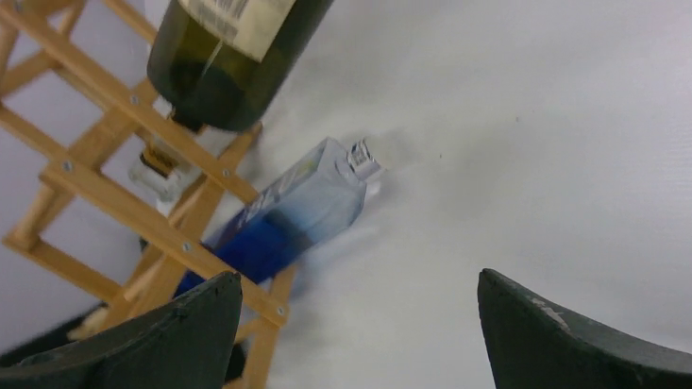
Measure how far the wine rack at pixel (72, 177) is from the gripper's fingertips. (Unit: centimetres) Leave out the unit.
26.9
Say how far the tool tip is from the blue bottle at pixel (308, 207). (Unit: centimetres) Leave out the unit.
20.0
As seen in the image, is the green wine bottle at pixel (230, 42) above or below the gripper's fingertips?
above
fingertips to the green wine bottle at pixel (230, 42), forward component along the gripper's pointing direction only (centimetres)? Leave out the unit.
13.2
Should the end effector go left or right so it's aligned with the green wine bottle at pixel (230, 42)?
left
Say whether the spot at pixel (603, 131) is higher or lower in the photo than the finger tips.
higher
